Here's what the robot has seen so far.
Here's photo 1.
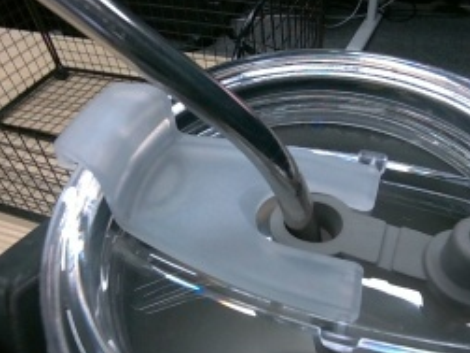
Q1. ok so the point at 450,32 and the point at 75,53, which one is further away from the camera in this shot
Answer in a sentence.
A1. The point at 450,32 lies farther out.

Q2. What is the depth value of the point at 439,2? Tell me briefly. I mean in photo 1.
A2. Looks like 2.0 m.

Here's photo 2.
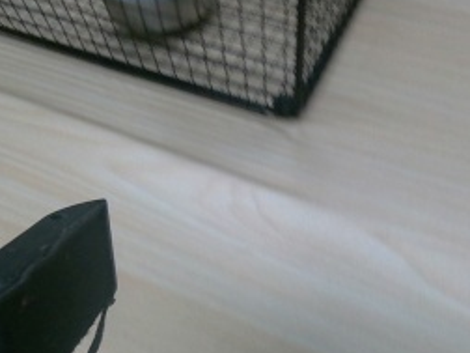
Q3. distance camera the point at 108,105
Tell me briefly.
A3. 0.3 m from the camera.

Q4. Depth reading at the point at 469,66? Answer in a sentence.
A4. It's 0.3 m away.

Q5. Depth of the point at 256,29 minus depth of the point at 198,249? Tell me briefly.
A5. By about 0.1 m.

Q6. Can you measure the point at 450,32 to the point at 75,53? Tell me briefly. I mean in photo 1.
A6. Around 1.8 m.

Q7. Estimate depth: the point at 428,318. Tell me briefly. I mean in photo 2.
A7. Maybe 0.2 m.

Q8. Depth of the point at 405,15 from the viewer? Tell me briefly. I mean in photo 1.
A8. Maybe 1.9 m.

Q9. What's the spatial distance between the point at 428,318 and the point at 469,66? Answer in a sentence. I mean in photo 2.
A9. My estimate is 0.2 m.

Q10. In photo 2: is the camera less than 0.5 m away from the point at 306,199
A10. yep

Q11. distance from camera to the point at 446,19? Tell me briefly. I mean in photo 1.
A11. Somewhere near 1.9 m.

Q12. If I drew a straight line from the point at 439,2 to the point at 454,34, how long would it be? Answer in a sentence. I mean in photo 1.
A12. It's about 0.3 m.

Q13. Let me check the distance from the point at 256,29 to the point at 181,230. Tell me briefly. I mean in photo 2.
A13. ~0.2 m

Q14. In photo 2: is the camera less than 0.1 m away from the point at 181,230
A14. nope

